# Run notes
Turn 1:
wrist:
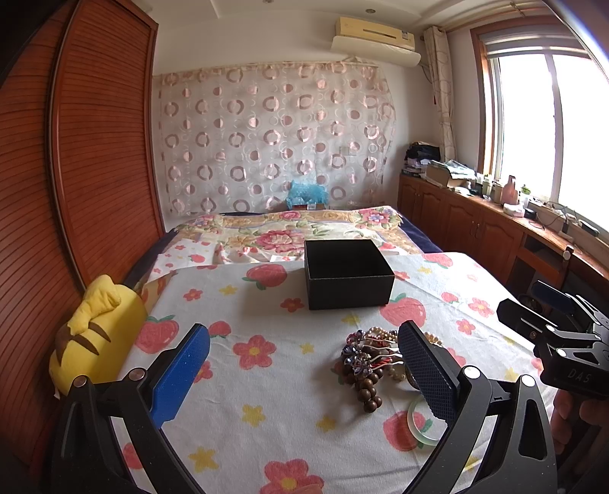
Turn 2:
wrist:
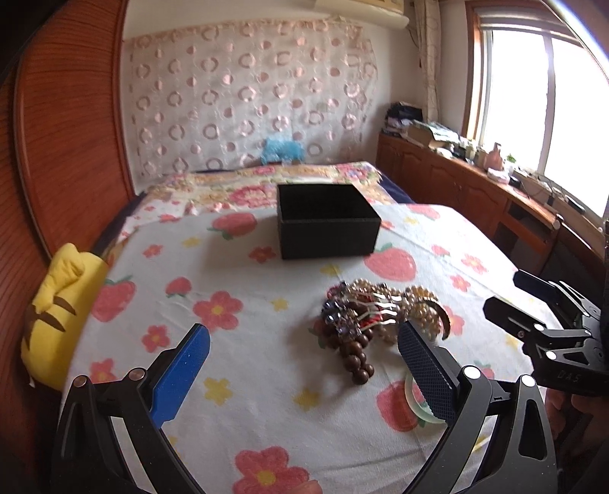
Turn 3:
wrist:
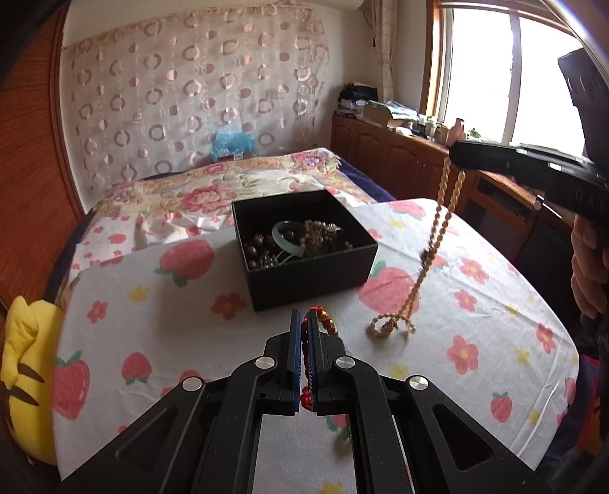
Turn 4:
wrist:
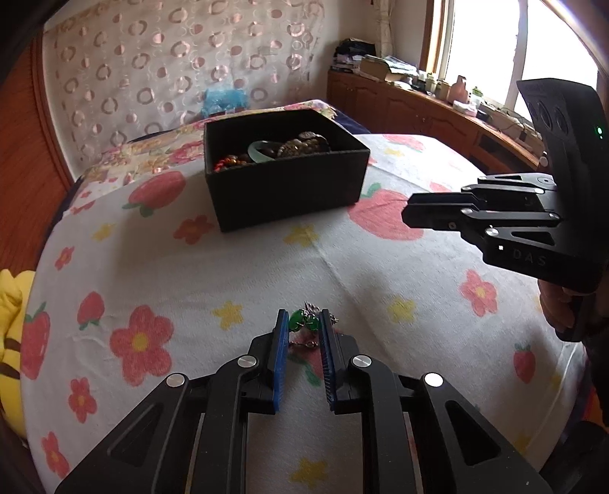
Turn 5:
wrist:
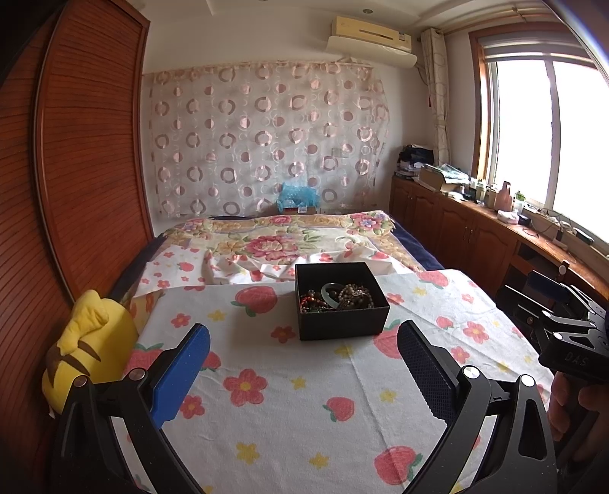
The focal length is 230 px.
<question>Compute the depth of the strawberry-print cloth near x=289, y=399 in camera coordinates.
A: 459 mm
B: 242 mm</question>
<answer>B: 242 mm</answer>
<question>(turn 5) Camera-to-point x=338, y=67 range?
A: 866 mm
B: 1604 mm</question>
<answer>B: 1604 mm</answer>
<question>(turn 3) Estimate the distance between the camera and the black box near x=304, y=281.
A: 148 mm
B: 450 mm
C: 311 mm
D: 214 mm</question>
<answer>D: 214 mm</answer>
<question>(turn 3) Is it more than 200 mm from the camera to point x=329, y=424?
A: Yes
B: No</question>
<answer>B: No</answer>
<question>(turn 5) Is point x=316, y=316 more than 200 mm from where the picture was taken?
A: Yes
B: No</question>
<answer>A: Yes</answer>
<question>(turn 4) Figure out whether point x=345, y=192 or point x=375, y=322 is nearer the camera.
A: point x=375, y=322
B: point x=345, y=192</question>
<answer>A: point x=375, y=322</answer>
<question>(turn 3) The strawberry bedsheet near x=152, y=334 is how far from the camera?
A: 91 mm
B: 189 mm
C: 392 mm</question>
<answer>B: 189 mm</answer>
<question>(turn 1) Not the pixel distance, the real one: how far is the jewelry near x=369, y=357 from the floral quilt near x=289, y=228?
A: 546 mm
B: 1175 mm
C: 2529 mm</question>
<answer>B: 1175 mm</answer>
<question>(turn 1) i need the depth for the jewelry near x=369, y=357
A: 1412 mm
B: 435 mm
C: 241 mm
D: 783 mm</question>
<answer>C: 241 mm</answer>
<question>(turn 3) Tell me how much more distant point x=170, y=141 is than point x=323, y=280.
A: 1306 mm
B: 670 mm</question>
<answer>A: 1306 mm</answer>
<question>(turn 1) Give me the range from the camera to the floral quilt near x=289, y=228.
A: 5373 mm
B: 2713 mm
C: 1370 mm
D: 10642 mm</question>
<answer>C: 1370 mm</answer>
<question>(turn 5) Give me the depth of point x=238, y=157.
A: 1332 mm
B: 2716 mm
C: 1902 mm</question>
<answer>C: 1902 mm</answer>
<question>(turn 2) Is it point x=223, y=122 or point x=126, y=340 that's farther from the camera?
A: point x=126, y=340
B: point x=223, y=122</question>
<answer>B: point x=223, y=122</answer>
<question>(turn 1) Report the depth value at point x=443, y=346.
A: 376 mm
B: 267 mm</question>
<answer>B: 267 mm</answer>
